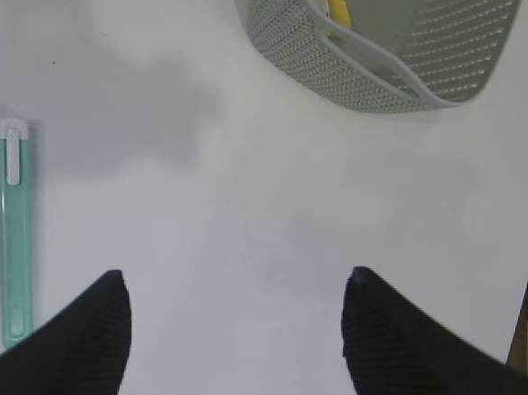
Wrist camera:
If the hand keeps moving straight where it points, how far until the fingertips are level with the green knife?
0.114m
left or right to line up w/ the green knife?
left
